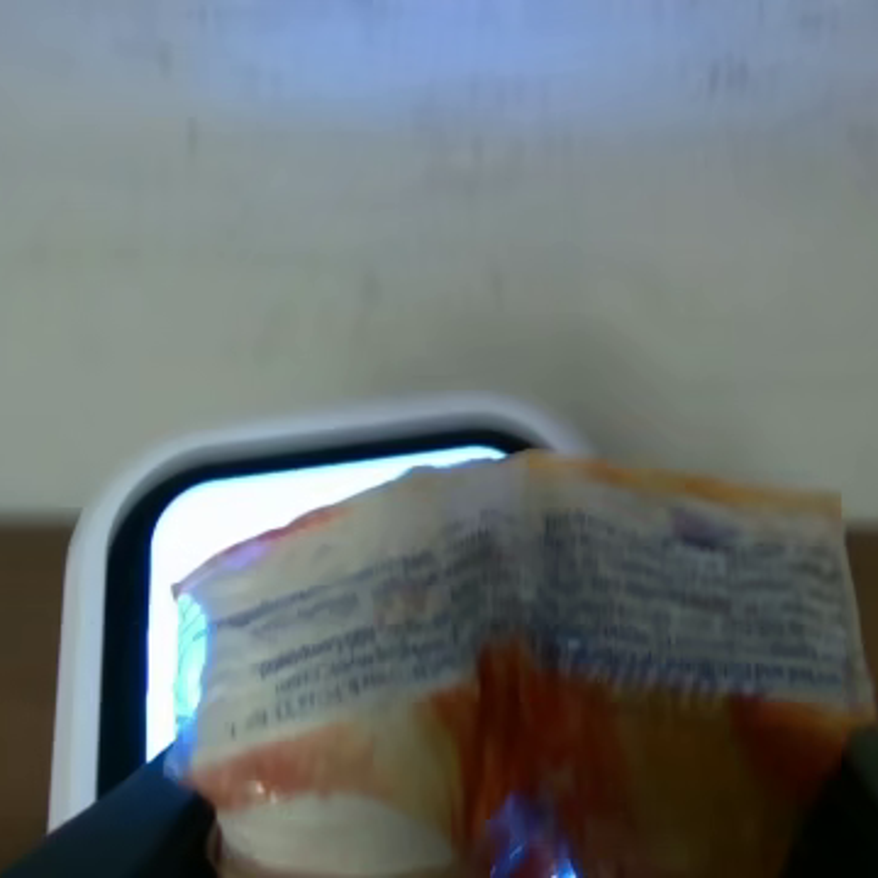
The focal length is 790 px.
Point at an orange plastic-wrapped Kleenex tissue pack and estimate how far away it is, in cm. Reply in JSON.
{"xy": [537, 681], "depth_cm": 6.4}
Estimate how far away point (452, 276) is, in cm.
17.2
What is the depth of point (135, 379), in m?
0.192
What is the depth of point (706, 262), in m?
0.170
